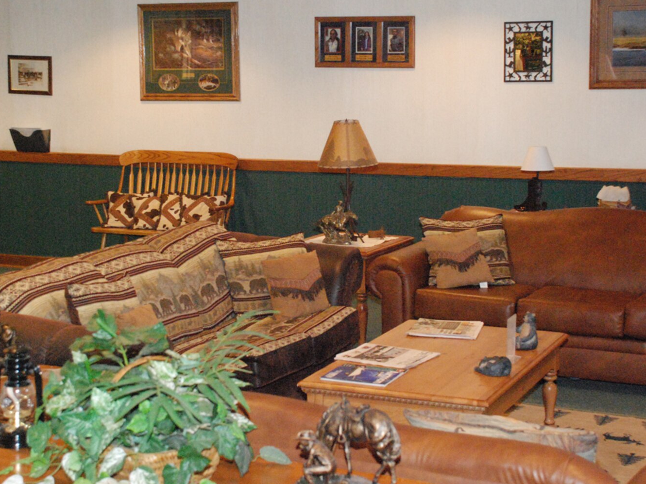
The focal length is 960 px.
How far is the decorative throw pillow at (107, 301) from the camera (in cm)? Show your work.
Edge pixels: (67, 306), (136, 292)
Physical size ≈ 30.5 cm
Apparent size = sqrt((136 - 67)^2 + (306 - 292)^2) = 70 px
Depth = focal length * physical size / apparent size = 960 * 30.5 / 70 = 418.3 cm
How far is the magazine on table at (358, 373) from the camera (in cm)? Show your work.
Edge pixels: (321, 379), (405, 370)
Physical size ≈ 35.4 cm
Apparent size = sqrt((405 - 321)^2 + (379 - 370)^2) = 84 px
Depth = focal length * physical size / apparent size = 960 * 35.4 / 84 = 404.6 cm
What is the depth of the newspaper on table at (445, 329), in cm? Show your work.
Edge pixels: (410, 328), (479, 331)
Physical size ≈ 35.2 cm
Apparent size = sqrt((479 - 410)^2 + (331 - 328)^2) = 69 px
Depth = focal length * physical size / apparent size = 960 * 35.2 / 69 = 489.7 cm
